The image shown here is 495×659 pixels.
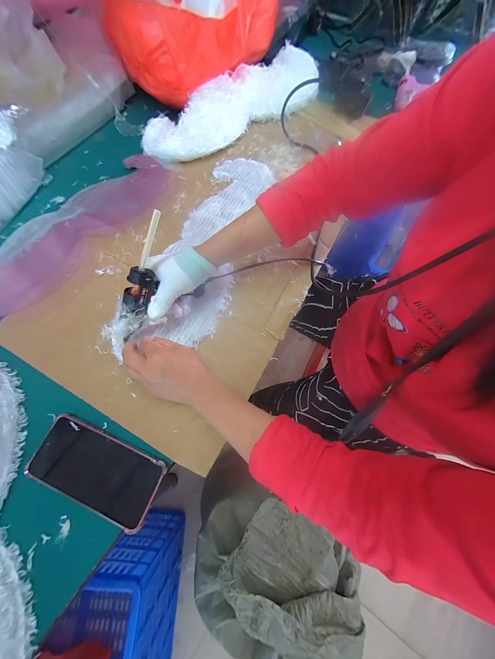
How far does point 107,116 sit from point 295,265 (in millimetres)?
580

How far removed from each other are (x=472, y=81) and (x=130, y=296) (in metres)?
0.359

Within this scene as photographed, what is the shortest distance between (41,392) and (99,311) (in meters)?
0.140

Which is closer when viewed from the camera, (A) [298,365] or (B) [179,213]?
(B) [179,213]

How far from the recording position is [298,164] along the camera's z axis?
464 mm

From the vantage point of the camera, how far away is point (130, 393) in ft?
1.045

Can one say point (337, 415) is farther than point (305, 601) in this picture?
No

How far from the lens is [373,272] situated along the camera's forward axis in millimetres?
836

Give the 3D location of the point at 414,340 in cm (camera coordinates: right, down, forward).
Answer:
(17.4, 1.2, 23.5)

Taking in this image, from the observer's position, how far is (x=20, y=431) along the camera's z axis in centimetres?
30.8

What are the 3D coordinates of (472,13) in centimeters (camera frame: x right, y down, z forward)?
(64.2, -90.5, 64.2)

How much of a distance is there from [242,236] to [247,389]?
0.703 feet

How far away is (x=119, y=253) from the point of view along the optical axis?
1.321 feet

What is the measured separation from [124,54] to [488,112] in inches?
27.84

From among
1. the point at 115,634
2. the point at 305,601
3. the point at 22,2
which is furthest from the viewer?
the point at 115,634

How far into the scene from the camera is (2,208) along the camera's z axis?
1.383ft

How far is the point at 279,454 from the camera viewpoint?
210mm

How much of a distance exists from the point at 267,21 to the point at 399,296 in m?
0.700

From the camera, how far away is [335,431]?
46.9 cm

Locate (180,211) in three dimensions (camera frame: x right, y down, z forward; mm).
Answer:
(-129, -227, 432)

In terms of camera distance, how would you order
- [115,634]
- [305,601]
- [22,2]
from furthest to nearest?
[115,634] → [305,601] → [22,2]

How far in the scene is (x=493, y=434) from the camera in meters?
0.147

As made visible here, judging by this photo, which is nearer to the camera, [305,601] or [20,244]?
[20,244]
